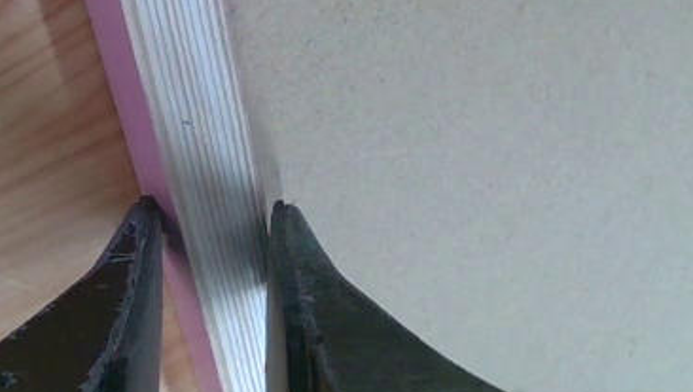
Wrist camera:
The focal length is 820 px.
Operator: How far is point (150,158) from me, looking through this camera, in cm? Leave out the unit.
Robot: 13.8
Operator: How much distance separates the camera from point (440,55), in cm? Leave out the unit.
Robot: 17.2
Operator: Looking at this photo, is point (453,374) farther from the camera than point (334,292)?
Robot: No.
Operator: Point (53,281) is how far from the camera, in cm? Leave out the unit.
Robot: 14.8
